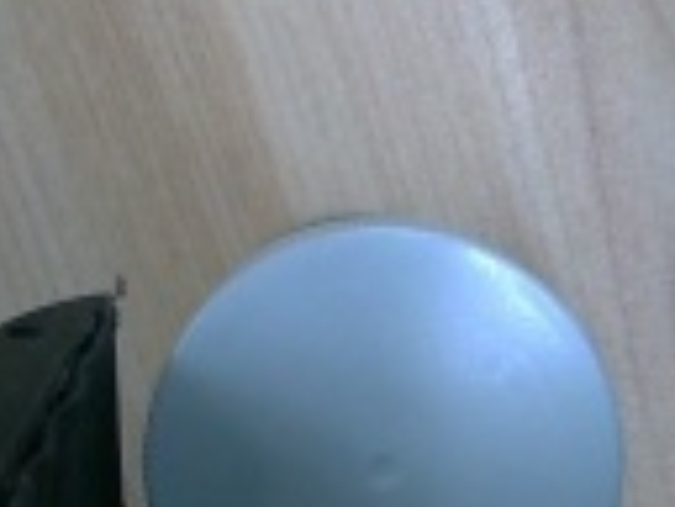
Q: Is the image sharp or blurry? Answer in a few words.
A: Blurry and low-resolution.
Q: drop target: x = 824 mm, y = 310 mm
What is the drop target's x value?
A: The drop target's x value is 824 mm.
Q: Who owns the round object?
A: Can't tell from the photo.
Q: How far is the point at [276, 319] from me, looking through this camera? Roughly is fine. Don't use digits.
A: Nine centimetres.
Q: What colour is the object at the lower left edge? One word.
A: Black
